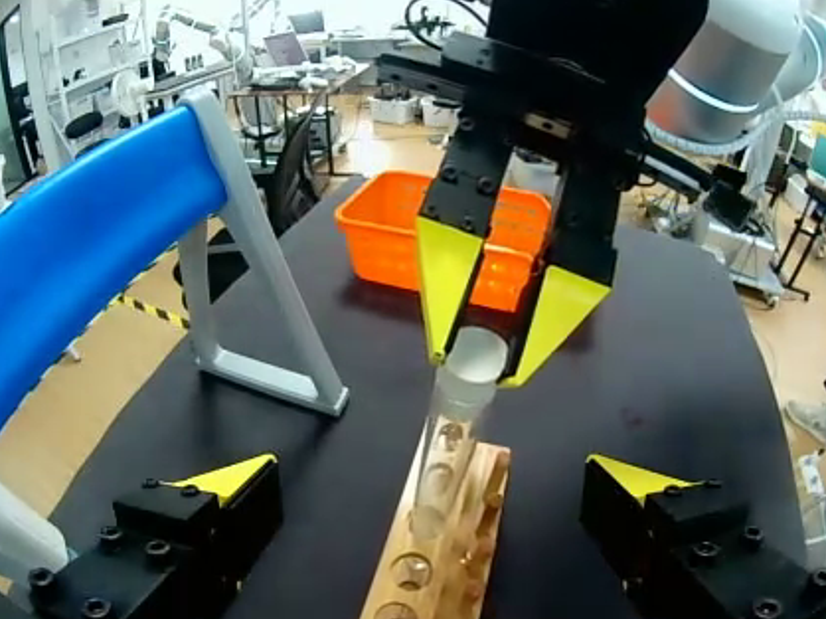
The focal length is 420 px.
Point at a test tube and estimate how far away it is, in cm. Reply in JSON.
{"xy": [469, 376], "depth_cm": 11.7}
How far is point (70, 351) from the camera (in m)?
1.34
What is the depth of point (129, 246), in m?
0.17
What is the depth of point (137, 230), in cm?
17.2
